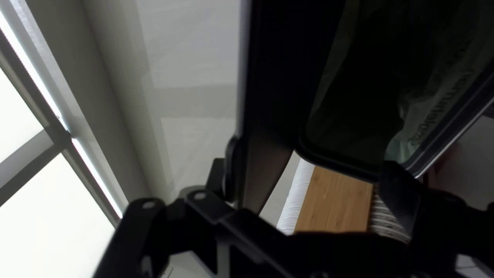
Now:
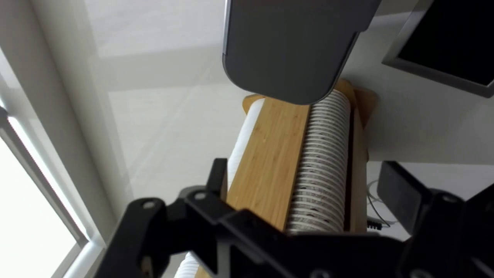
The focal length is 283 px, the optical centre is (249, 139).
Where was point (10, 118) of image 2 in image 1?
[72, 139]
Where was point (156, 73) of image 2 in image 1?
[208, 104]
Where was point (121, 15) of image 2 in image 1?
[177, 50]
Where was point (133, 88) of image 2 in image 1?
[184, 116]
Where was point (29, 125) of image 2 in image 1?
[88, 145]
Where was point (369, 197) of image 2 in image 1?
hidden
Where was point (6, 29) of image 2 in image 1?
[71, 63]
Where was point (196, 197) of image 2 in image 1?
on the gripper
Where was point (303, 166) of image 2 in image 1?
hidden
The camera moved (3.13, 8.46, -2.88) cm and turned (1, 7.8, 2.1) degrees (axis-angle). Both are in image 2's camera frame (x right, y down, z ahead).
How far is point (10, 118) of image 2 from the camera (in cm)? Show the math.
Same point in image 1: (72, 139)
Lens distortion: small
Corrected for the turn = (72, 139) rotated by (-1, -7.8, -2.1) degrees = (13, 152)
Disparity in y = 152 - 118 = 34 px
Pixels from centre = 152 - 139 = 13 px
Depth = (focal length * move down - pixels from centre * move ahead) / disparity = (283 * 8.46 - 13 * (-2.88)) / 34 = (2394.18 - (-37.44)) / 34 = 2431.62 / 34 = 71.5 cm
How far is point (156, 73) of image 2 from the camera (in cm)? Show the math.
Same point in image 1: (208, 104)
Lens distortion: small
Corrected for the turn = (208, 104) rotated by (-1, -7.8, -2.1) degrees = (167, 110)
Disparity in y = 110 - 73 = 37 px
Pixels from centre = 110 - 139 = -29 px
Depth = (focal length * move down - pixels from centre * move ahead) / disparity = (283 * 8.46 - (-29) * (-2.88)) / 37 = (2394.18 - 83.52) / 37 = 2310.66 / 37 = 62.5 cm
